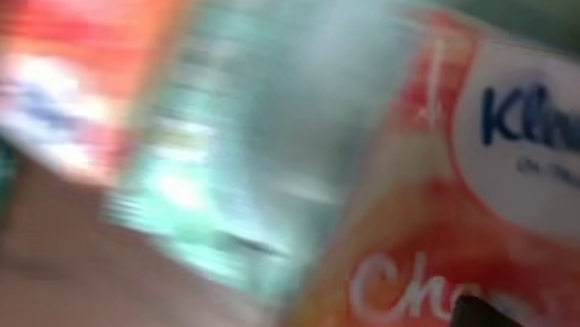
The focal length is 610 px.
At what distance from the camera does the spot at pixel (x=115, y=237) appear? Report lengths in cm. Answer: It's 17.6 cm away.
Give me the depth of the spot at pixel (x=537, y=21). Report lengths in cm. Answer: I'd say 11.4 cm.
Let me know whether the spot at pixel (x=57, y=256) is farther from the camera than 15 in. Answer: no
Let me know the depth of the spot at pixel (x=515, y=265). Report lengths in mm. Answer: 113 mm, roughly.
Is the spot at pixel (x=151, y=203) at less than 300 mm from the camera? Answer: yes
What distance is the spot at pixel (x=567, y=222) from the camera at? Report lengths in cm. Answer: 11.1 cm from the camera.
